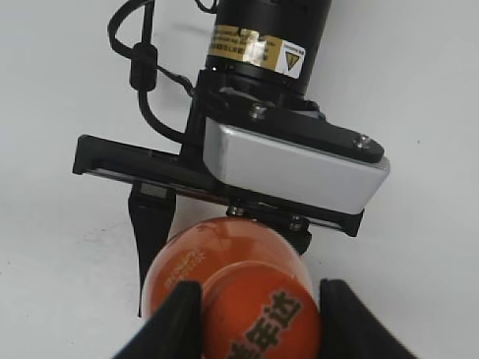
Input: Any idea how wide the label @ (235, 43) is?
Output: 1.7 cm
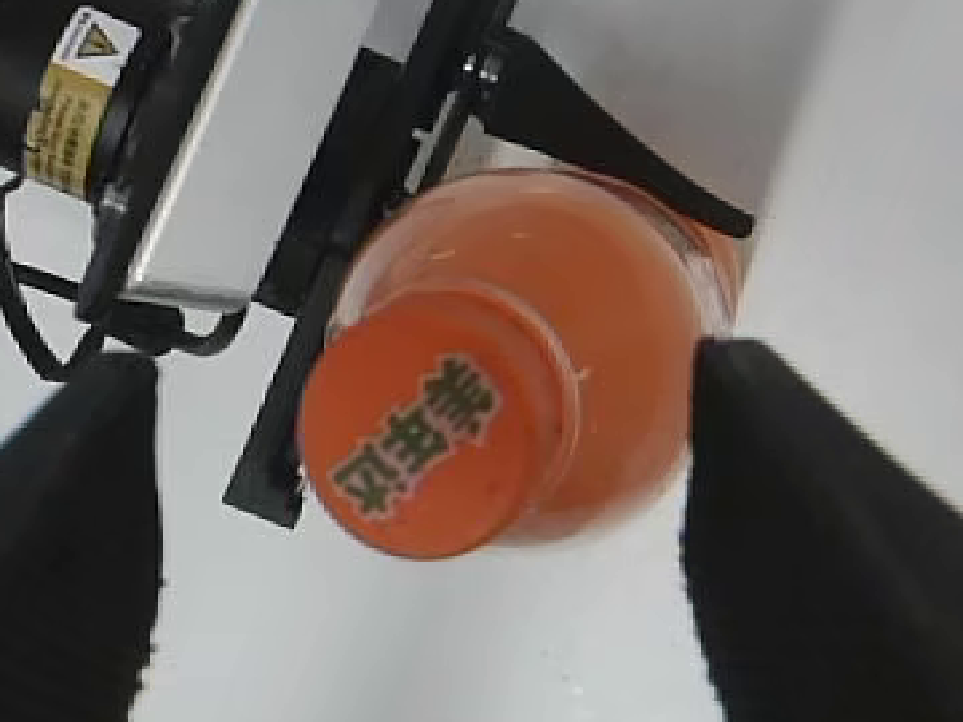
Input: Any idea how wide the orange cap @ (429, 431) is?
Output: 3.8 cm
